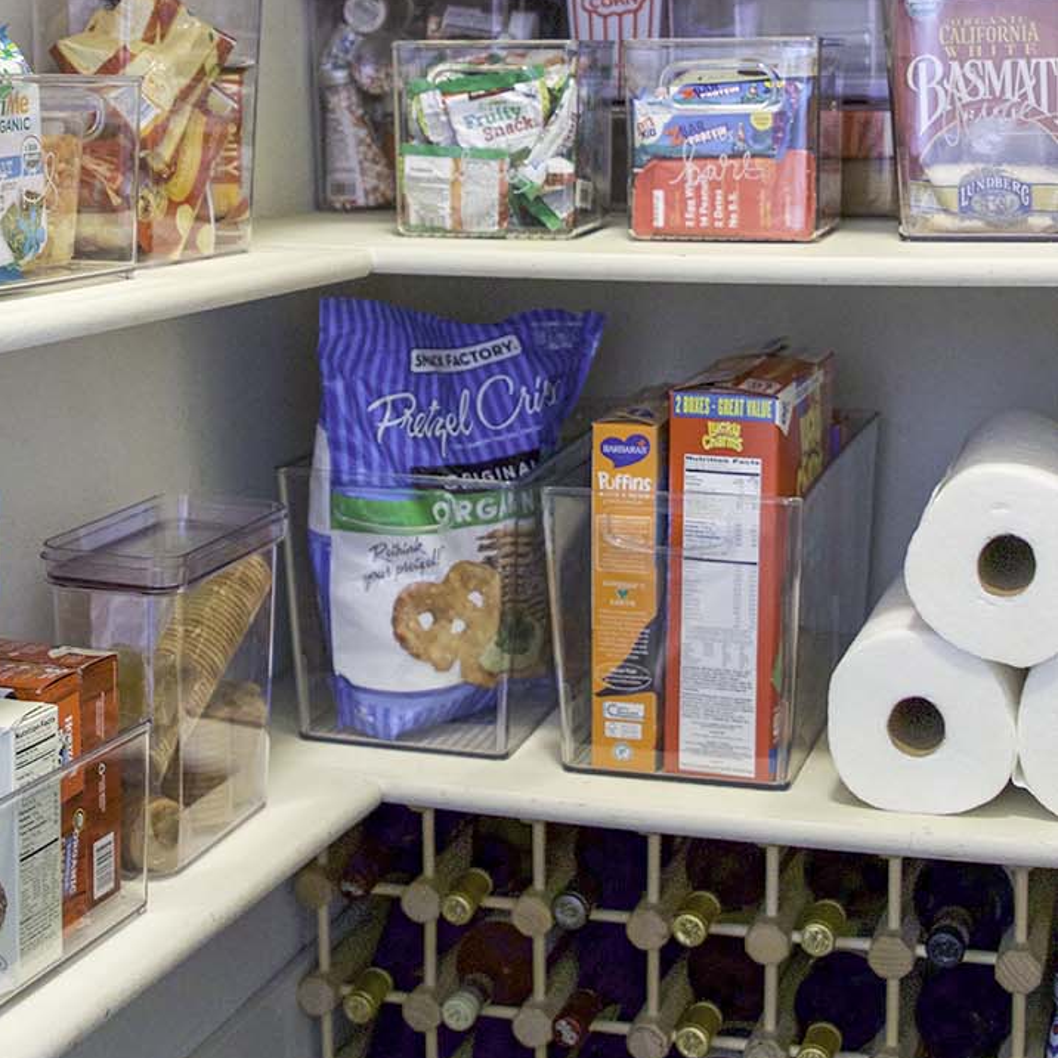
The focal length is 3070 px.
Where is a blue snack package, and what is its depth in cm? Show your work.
Pixel: (436, 504)
Edges: (413, 732), (457, 324)
Apparent size = √((457 − 413)² + (732 − 324)²) = 410 px
Real size ≈ 31.2 cm
Distance from the camera = focal length × real size ÷ apparent size = 3070 × 31.2 ÷ 410 = 233.6 cm
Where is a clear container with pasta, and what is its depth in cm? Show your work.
Pixel: (181, 658)
Edges: (166, 498), (201, 853)
Apparent size = √((201 − 166)² + (853 − 498)²) = 357 px
Real size ≈ 24.1 cm
Distance from the camera = focal length × real size ÷ apparent size = 3070 × 24.1 ÷ 357 = 207.2 cm
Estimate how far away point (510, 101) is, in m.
2.308
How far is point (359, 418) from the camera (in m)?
2.335
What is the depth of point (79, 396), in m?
2.251
